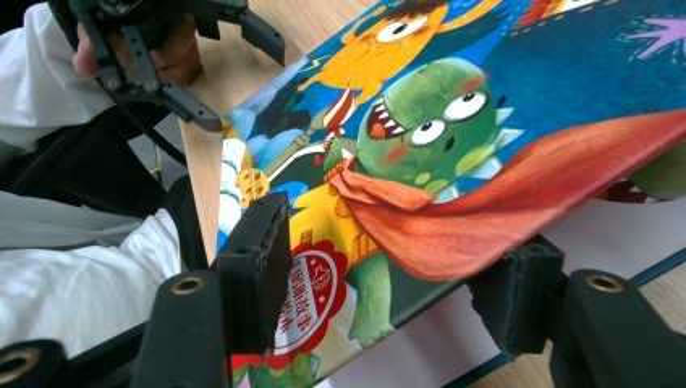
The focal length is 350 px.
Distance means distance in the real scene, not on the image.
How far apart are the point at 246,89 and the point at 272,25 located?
0.08 meters

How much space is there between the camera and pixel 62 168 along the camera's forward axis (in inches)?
14.34

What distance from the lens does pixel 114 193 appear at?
1.388ft

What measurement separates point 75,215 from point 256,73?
24.5 cm

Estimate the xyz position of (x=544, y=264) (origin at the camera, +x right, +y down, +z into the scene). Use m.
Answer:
(0.040, 0.014, 0.069)

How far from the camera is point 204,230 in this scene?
212 millimetres

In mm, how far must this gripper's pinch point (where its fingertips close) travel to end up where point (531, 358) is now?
73

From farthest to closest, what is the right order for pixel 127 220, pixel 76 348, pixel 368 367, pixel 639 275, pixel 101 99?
1. pixel 127 220
2. pixel 101 99
3. pixel 76 348
4. pixel 368 367
5. pixel 639 275

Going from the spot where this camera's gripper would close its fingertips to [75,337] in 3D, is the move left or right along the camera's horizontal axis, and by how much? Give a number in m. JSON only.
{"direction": "left", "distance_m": 0.164}

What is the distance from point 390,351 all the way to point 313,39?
0.23m

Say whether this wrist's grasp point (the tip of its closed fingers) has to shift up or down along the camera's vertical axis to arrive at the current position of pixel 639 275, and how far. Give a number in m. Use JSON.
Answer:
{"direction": "down", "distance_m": 0.020}

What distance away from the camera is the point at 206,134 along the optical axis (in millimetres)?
263

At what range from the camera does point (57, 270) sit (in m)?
0.24

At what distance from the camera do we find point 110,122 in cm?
37.2

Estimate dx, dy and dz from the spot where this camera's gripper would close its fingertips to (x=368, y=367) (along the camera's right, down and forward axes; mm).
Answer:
(1, 62, 25)

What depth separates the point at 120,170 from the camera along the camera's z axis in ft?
1.36

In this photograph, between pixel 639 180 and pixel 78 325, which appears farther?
pixel 78 325

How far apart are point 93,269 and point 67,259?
0.03 metres

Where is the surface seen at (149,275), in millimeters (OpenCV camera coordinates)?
(-151, 64, 274)

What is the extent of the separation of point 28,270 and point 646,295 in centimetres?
33.3

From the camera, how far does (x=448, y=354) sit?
12.7 centimetres

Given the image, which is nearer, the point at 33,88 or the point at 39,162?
the point at 33,88

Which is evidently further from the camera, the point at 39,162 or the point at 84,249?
the point at 39,162

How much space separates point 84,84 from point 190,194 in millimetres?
134

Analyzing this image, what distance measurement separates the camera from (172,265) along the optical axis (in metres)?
0.28

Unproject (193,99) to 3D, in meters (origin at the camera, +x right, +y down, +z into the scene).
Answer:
(-0.097, -0.061, 0.228)

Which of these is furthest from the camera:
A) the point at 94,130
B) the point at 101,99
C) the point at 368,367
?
the point at 94,130
